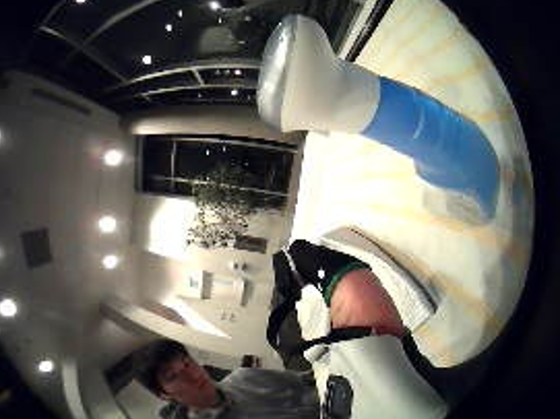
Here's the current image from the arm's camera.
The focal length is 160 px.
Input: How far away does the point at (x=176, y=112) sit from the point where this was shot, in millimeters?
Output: about 2362 millimeters
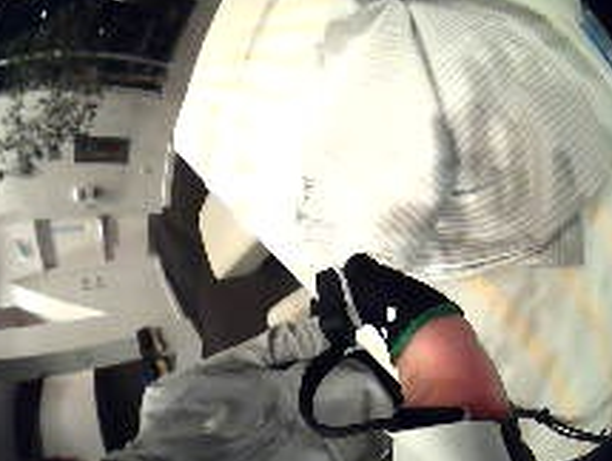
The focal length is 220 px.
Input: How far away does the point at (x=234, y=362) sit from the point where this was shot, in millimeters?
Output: about 395 millimeters
